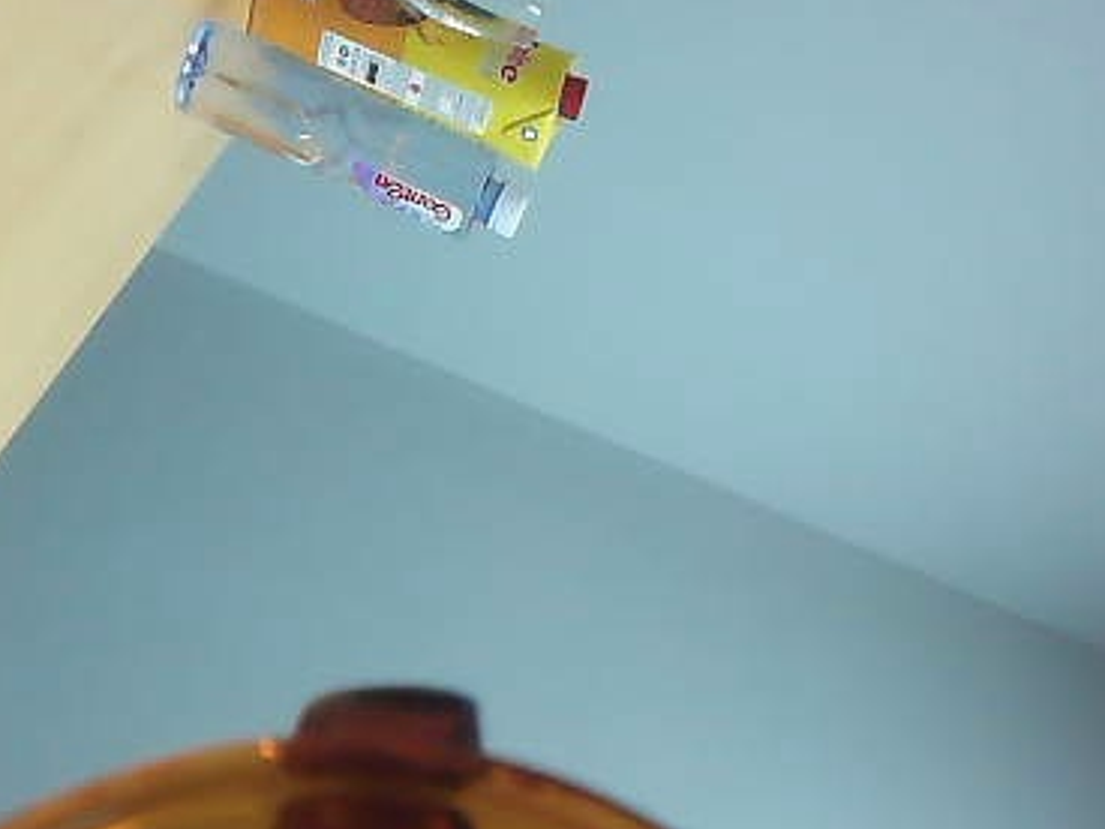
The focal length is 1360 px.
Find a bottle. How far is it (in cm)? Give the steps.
Position in the image: (241, 82)
Edge pixels: (334, 176), (372, 94)
Span in pixels = √((372 − 334)² + (176 − 94)²) = 90 px
Real span ≈ 6.0 cm
Depth = focal length × real span / span in pixels = 1360 × 6.0 / 90 = 90.7 cm
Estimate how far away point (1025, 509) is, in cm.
262.8
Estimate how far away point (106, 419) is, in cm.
235.5
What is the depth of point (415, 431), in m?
2.618
